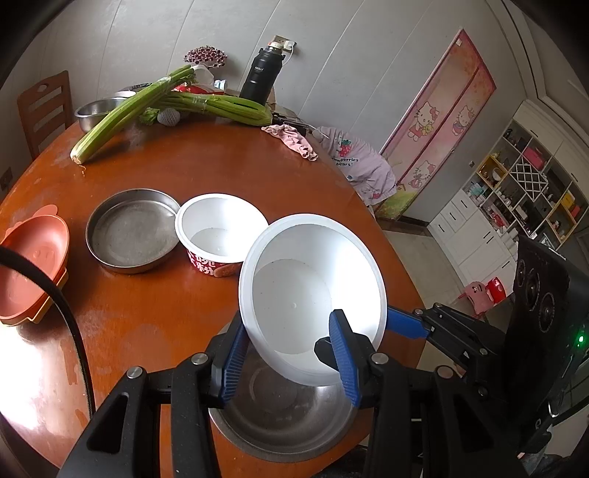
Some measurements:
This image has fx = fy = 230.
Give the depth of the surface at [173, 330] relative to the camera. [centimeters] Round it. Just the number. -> 20
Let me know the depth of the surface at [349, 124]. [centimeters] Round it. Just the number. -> 128
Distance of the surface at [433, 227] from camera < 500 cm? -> yes
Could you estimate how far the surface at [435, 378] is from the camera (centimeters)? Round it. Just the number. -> 6
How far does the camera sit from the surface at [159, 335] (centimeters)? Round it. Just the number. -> 19
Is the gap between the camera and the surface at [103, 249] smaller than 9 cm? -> no
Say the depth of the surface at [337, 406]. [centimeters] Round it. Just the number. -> 18
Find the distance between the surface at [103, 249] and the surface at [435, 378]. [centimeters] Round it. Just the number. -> 32
